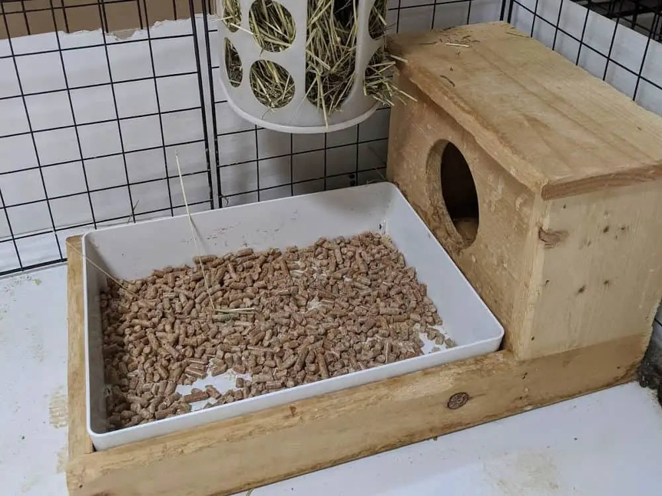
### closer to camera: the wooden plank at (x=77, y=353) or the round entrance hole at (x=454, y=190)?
The nearer one is the wooden plank.

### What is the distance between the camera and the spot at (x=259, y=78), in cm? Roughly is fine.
Somewhere near 102 cm.

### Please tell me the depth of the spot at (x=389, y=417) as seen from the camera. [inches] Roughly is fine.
Its depth is about 39 in.

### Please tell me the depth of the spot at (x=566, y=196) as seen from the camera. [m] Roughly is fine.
Close to 0.92 m.

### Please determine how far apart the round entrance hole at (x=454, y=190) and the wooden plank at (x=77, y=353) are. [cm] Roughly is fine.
approx 44 cm

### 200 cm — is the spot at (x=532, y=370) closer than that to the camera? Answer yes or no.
Yes.

